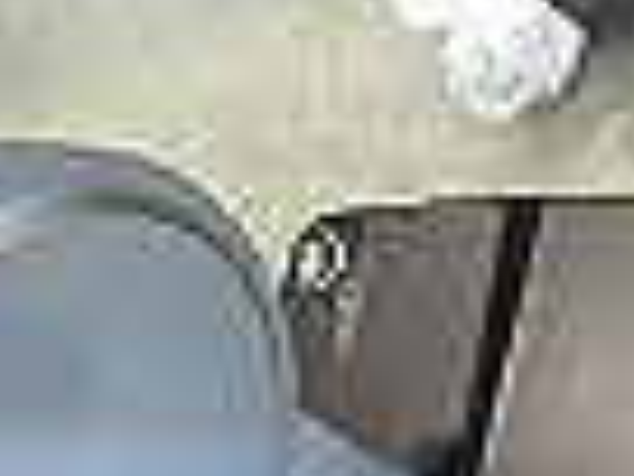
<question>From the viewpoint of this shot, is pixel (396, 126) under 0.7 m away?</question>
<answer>No</answer>
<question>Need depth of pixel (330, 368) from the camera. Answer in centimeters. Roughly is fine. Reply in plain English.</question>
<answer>Measured from the camera, pixel (330, 368) is 71 cm away.</answer>
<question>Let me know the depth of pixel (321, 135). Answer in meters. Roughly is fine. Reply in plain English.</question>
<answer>From the viewpoint of this photo, pixel (321, 135) is 1.17 m away.</answer>
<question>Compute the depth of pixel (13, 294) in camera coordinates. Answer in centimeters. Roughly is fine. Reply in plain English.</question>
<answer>The estimated depth of pixel (13, 294) from the camera is 21 cm.</answer>
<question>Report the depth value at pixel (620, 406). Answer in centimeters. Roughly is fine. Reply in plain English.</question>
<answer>Relative to the camera, pixel (620, 406) sits at a depth of 56 cm.</answer>
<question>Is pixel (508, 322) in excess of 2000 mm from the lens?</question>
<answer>No</answer>
